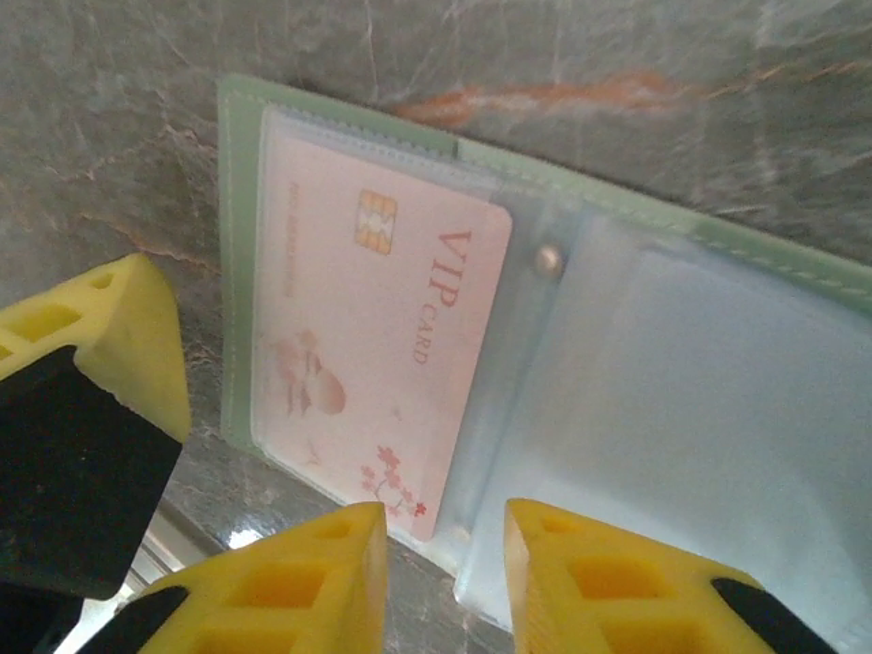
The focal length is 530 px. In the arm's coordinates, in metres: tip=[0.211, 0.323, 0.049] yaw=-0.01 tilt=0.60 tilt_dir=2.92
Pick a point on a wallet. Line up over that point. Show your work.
Wallet: pixel (240, 245)
Going straight down, the gripper lands at: (517, 447)
Offset right in the image ≈ -0.082 m
Offset up in the image ≈ 0.036 m
Image right, in the arm's axes = (cos(yaw), sin(yaw)) = (cos(-0.01), sin(-0.01)) = (1.000, -0.010)
Image up, in the arm's axes = (-sin(yaw), cos(yaw)) = (0.010, 1.000)
Move = offset right × image right + offset up × image up = -0.082 × (1.000, -0.010) + 0.036 × (0.010, 1.000) = (-0.082, 0.037) m
Target = tip + move = (0.211, 0.323) + (-0.082, 0.037) = (0.129, 0.360) m
Distance to move = √((-0.082)² + 0.037²) = 0.090 m
Lined up before moving (within 0.02 m)? 0.090 ≥ 0.02, so no
